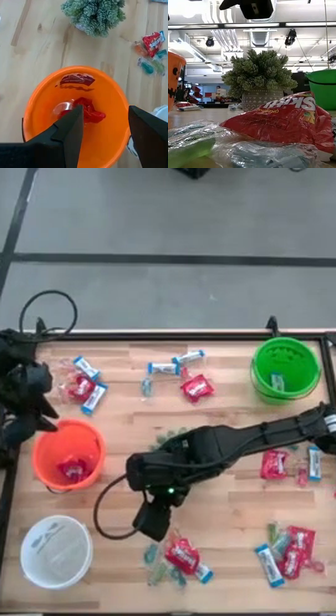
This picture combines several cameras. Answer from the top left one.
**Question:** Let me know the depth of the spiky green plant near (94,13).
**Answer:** 30.3 cm.

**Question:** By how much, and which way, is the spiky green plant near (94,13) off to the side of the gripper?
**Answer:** 0.9 cm left.

